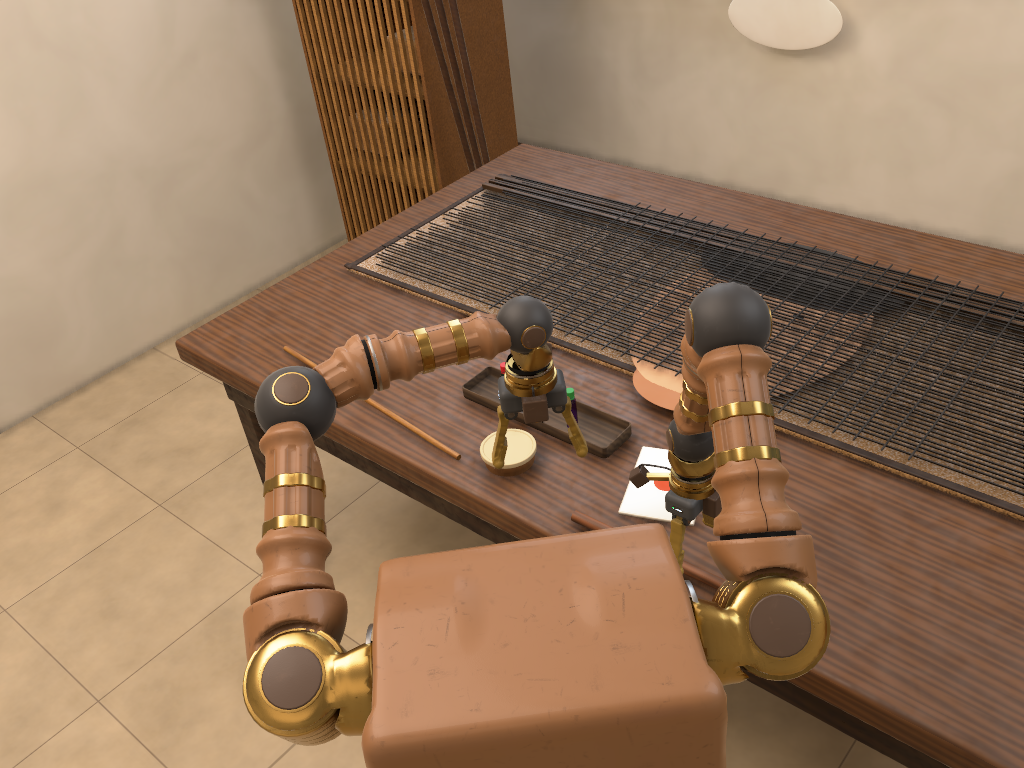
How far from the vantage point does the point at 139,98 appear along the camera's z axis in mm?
3345

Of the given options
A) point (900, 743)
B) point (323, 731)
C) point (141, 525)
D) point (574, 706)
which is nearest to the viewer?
point (574, 706)

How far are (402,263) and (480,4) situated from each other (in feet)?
4.384

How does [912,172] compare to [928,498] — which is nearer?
[928,498]

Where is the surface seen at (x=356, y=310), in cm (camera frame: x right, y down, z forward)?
(-37.0, -17.5, 229.4)

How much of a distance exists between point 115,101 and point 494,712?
3048 millimetres

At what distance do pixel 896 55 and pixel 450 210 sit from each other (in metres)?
1.707

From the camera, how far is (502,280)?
2.305m

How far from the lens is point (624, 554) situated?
97.9 centimetres

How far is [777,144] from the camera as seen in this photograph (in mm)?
3718

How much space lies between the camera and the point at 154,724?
2.294 metres

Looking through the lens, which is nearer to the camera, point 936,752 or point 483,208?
point 936,752

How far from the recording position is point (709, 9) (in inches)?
142.25

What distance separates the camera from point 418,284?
233.4cm

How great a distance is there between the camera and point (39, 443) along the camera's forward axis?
327.0 centimetres

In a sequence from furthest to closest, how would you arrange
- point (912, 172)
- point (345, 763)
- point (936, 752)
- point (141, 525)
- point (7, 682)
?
point (912, 172), point (141, 525), point (7, 682), point (345, 763), point (936, 752)

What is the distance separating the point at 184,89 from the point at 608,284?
2.063 meters

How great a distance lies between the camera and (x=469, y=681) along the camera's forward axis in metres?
0.873

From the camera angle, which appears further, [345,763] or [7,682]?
[7,682]

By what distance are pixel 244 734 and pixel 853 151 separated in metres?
2.818

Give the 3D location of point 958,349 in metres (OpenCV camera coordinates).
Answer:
(0.857, -0.066, 1.850)

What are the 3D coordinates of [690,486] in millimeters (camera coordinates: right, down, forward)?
(251, 144, 1354)

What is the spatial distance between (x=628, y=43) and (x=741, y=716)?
2.775 metres
